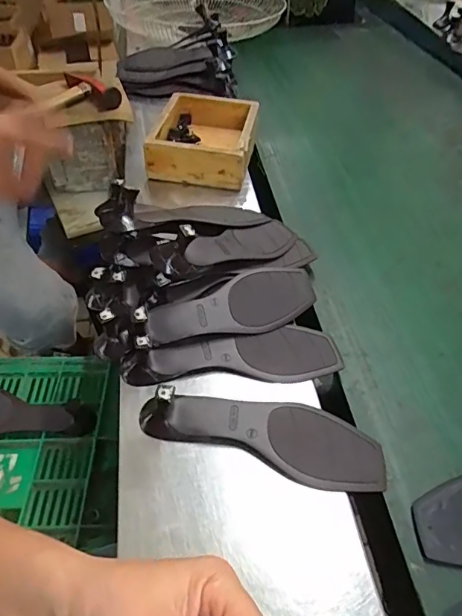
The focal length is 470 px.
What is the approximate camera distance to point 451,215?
0.72m

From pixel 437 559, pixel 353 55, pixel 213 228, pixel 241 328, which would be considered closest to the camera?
pixel 437 559

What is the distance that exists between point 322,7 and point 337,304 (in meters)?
1.31

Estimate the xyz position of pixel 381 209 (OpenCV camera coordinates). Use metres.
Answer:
(0.234, -0.152, 0.733)

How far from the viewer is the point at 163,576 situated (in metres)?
0.23

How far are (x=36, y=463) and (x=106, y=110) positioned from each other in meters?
0.59

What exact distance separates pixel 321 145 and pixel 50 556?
82.2 cm

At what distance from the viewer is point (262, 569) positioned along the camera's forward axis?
0.37 m

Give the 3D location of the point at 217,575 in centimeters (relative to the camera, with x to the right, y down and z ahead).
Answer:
(-0.7, 13.3, 23.5)

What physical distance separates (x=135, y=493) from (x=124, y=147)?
65.4 cm

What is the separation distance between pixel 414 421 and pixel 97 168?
707 millimetres

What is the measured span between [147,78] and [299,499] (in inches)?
34.03

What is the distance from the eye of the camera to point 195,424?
44.2cm

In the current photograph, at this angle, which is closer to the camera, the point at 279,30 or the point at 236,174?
the point at 236,174

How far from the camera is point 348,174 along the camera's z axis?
812 millimetres

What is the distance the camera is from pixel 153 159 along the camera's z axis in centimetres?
71.2

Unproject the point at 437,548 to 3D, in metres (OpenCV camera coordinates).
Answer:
(0.174, 0.202, 0.398)

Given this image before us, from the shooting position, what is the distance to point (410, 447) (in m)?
0.46

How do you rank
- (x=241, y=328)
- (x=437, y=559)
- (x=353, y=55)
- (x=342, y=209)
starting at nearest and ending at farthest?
(x=437, y=559) → (x=241, y=328) → (x=342, y=209) → (x=353, y=55)

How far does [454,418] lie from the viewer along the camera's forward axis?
1.607 feet

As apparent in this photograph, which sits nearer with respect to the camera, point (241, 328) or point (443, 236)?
point (241, 328)

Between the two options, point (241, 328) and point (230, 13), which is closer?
point (241, 328)

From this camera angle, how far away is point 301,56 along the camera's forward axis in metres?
1.30
